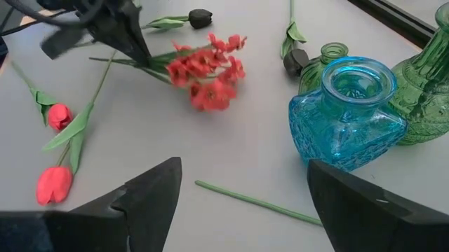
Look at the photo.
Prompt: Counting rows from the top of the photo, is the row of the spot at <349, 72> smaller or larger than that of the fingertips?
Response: smaller

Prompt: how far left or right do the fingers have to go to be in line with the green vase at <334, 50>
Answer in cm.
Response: right by 10.4 centimetres

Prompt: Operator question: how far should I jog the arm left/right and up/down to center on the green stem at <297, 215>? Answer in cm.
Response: right by 6.2 centimetres, down by 11.1 centimetres

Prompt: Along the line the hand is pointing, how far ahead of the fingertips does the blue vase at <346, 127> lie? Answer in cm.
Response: about 5.8 centimetres

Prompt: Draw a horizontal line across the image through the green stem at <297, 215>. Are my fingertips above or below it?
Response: above

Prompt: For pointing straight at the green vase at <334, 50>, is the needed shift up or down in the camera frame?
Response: up

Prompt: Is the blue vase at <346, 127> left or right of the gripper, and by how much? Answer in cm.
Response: right by 7.7 centimetres

